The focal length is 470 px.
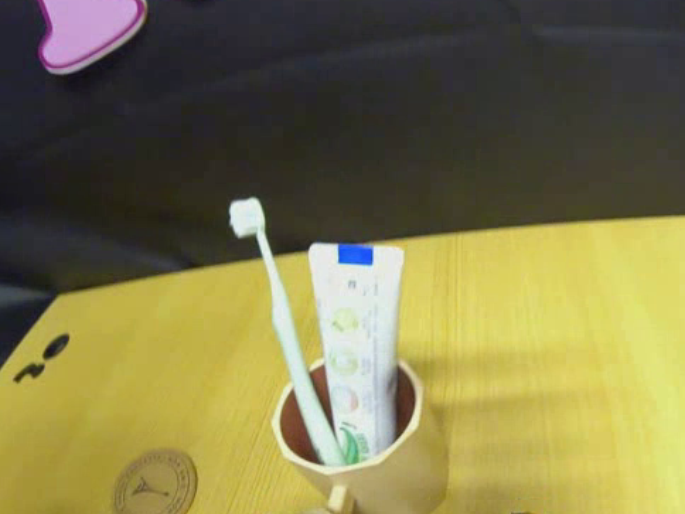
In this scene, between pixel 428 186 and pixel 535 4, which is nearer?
pixel 535 4

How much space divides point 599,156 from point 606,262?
4.50 inches

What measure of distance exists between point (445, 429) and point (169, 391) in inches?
10.75

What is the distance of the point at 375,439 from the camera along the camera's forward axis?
206 millimetres

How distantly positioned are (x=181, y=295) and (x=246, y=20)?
1.289 ft

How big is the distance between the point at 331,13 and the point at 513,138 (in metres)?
0.20

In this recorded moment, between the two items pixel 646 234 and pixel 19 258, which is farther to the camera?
pixel 19 258

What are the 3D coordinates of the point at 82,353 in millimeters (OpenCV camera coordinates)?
(-352, 131, 527)

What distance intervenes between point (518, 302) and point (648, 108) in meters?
0.23

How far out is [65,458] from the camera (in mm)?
361

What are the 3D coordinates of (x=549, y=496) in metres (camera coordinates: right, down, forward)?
(0.120, 0.155, 0.210)

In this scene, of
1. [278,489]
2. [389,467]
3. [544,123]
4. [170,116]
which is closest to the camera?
[389,467]

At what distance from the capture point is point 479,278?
0.41 m

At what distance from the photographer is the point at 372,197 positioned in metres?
0.45

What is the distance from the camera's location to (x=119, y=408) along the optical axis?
405mm

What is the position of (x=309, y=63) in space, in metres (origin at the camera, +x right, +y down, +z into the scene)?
(-0.030, -0.182, 0.344)

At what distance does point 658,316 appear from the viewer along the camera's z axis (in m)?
0.30

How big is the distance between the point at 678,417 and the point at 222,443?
34.1 centimetres

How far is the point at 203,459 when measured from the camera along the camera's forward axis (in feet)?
1.04

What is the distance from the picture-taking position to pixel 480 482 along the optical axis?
9.25 inches

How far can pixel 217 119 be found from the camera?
396 mm

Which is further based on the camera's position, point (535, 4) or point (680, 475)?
point (535, 4)

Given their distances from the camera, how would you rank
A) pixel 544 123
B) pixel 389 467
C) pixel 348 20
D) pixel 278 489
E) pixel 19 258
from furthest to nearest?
pixel 19 258 > pixel 544 123 > pixel 348 20 > pixel 278 489 > pixel 389 467
